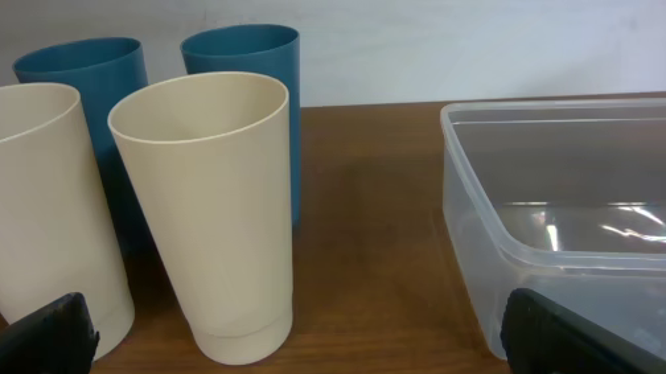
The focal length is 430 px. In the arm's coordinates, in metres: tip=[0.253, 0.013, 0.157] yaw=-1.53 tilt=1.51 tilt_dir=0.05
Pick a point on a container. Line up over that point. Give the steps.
Container: pixel (584, 196)
Spot straight below the gripper: below the image
Error right in the image ≈ 0.244 m
Error up in the image ≈ 0.252 m
Image right, in the arm's axes = (cos(yaw), sin(yaw)) = (cos(-1.53), sin(-1.53)) = (0.041, -0.999)
Image up, in the arm's axes = (-sin(yaw), cos(yaw)) = (0.999, 0.041)
Move = error right * image right + error up * image up = 0.244 * (0.041, -0.999) + 0.252 * (0.999, 0.041) = (0.262, -0.233) m
New position = tip + move = (0.253, 0.013) + (0.262, -0.233) = (0.515, -0.220) m
Length of the move = sqrt(0.262^2 + (-0.233)^2) = 0.351 m
Lined up before the move (within 0.02 m)? 0.351 >= 0.02, so no
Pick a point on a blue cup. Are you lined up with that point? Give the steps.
Blue cup: pixel (99, 69)
Spot straight below the gripper: below the image
Error right in the image ≈ -0.136 m
Error up in the image ≈ 0.210 m
Image right, in the arm's axes = (cos(yaw), sin(yaw)) = (cos(-1.53), sin(-1.53)) = (0.041, -0.999)
Image up, in the arm's axes = (-sin(yaw), cos(yaw)) = (0.999, 0.041)
Move = error right * image right + error up * image up = -0.136 * (0.041, -0.999) + 0.210 * (0.999, 0.041) = (0.204, 0.144) m
New position = tip + move = (0.253, 0.013) + (0.204, 0.144) = (0.457, 0.157) m
Length of the move = sqrt(0.204^2 + 0.144^2) = 0.250 m
Lined up (within 0.02 m)? 0.250 >= 0.02, so no
